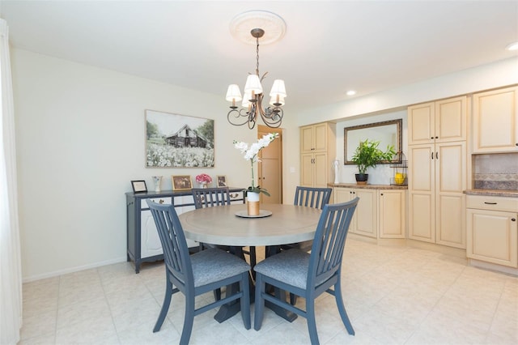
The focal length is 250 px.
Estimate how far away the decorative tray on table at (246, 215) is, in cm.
210.5
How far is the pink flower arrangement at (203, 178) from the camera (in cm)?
354.9
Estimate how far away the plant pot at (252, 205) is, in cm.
206.4
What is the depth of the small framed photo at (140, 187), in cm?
310.4
